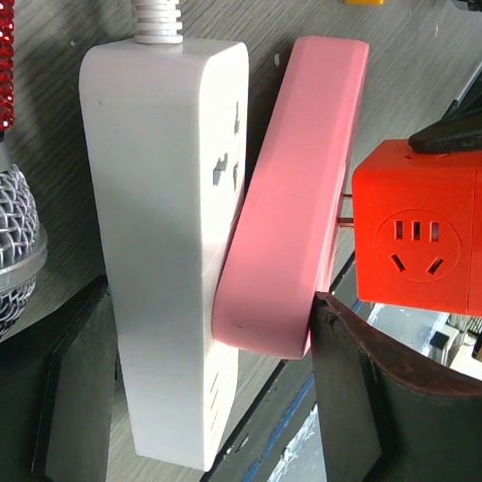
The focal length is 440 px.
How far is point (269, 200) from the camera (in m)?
0.149
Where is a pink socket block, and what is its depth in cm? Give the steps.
Pixel: (277, 268)
Endpoints: (252, 180), (339, 206)
Size in pixels = sqrt((339 - 252)**2 + (206 - 180)**2) = 91 px
True size ~ 3.1 cm
Depth = focal length * true size / size in pixels = 440 * 3.1 / 91 = 15.0 cm
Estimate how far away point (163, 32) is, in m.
0.109
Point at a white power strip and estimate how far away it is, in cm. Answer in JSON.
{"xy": [162, 90], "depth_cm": 9.9}
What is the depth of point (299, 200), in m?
0.147
